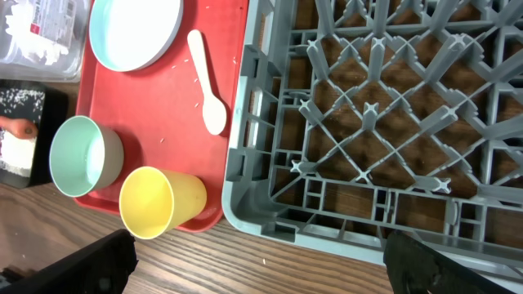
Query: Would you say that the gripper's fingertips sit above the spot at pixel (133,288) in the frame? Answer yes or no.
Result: Yes.
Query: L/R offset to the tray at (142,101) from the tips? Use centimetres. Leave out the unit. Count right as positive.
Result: -18.2
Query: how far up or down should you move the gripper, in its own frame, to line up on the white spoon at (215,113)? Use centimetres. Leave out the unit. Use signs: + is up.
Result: -3.4
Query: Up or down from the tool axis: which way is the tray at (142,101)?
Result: down
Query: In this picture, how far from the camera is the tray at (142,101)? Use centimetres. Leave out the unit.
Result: 40.7
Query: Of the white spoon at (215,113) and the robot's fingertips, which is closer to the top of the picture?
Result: The white spoon at (215,113).
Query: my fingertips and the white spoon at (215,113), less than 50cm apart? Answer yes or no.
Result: Yes.
